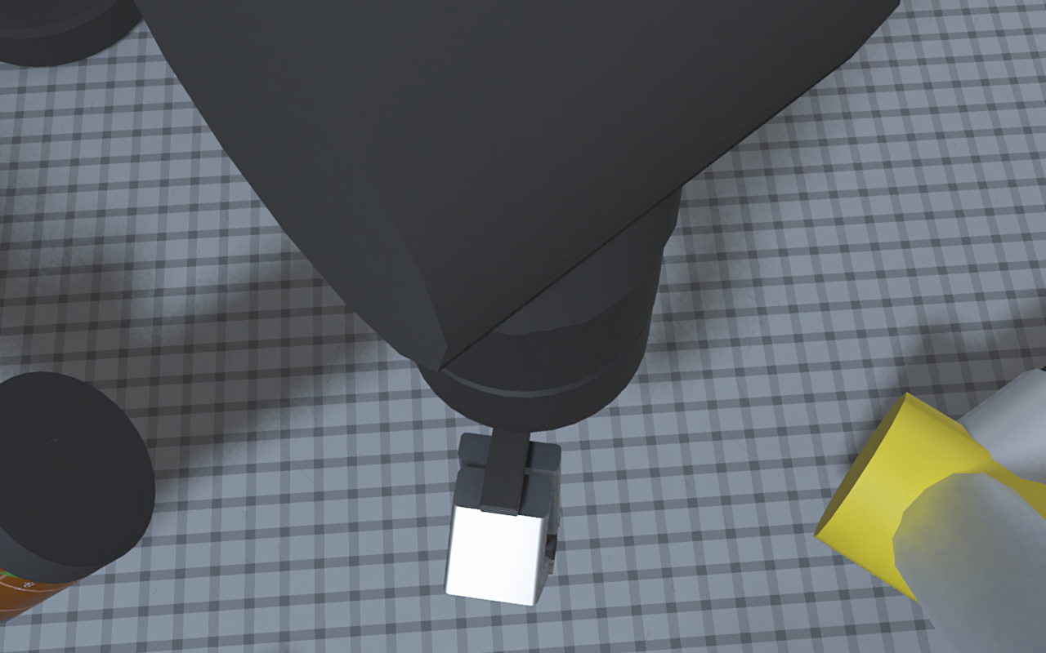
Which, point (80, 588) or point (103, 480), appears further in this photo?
point (80, 588)

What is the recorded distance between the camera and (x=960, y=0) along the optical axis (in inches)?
28.48

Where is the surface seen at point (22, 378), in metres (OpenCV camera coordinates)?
(-0.163, 0.017, 0.388)

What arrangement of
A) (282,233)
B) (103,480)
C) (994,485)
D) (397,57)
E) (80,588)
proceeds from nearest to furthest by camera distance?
(397,57)
(103,480)
(994,485)
(80,588)
(282,233)

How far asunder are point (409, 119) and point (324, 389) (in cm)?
47.1

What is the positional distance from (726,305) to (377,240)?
47.8 cm

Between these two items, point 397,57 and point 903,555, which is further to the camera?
point 903,555

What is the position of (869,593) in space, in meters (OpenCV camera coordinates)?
(0.169, 0.130, 0.583)

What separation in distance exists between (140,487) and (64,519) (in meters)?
0.033

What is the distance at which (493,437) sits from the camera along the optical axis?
13.01 inches

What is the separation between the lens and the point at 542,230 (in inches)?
7.38

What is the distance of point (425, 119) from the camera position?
166 mm

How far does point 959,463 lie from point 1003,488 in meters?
0.020

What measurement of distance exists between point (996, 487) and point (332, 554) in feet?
1.014

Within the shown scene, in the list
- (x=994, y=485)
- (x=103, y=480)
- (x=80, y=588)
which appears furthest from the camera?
(x=80, y=588)

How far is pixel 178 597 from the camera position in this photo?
58.0 cm

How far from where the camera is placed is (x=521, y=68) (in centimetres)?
17.1

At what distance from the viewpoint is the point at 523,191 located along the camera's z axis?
0.583 ft

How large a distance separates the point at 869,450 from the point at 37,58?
1.664 feet

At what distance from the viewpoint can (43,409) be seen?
38.9 centimetres

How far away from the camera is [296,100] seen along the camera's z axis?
17.0 centimetres

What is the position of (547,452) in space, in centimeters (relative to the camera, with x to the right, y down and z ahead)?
(0.7, 3.5, 33.4)

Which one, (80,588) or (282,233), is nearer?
(80,588)
